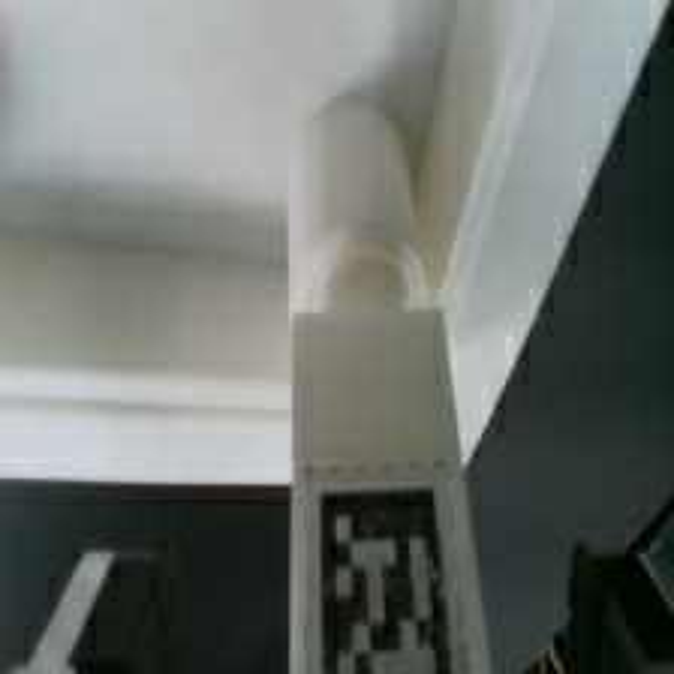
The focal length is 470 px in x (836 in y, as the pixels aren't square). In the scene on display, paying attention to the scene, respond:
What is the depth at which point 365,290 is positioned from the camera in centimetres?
10.9

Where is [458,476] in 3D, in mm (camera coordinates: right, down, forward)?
(21, 15, 87)

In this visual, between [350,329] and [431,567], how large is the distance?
3.1cm

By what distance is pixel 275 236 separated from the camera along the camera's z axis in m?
0.14

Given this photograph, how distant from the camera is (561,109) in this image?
0.10 m

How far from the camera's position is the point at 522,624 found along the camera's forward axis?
0.31 metres

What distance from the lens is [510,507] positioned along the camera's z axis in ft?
0.77

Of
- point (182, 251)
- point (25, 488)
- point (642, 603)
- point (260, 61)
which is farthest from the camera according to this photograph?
point (25, 488)

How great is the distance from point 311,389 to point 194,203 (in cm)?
5.9

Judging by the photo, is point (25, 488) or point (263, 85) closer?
point (263, 85)

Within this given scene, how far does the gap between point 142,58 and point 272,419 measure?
2.40 inches

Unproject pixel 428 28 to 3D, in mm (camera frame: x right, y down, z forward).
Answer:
(21, -41, 114)

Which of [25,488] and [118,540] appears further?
[118,540]

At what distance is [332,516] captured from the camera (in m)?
0.08

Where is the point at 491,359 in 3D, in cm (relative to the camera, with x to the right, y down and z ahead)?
(4.1, 0.4, 13.0)

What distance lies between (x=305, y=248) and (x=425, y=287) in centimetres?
3.4

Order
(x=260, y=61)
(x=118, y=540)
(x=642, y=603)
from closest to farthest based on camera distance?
(x=642, y=603) < (x=260, y=61) < (x=118, y=540)

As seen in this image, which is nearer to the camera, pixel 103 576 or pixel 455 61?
pixel 103 576

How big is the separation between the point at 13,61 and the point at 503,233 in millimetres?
115

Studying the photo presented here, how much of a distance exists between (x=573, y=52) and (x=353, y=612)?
2.76 inches

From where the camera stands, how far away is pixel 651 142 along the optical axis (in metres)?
0.14

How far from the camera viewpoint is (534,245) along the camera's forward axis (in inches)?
4.37

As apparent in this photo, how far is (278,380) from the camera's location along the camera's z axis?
0.13 m
